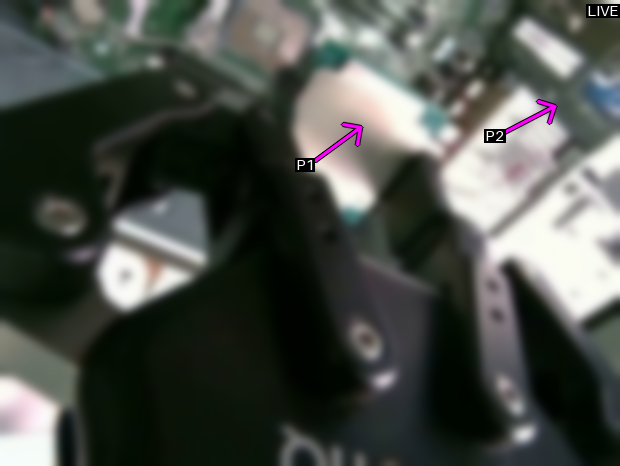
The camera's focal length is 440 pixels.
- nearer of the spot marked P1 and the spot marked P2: The spot marked P1.
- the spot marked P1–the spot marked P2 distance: 7 in.
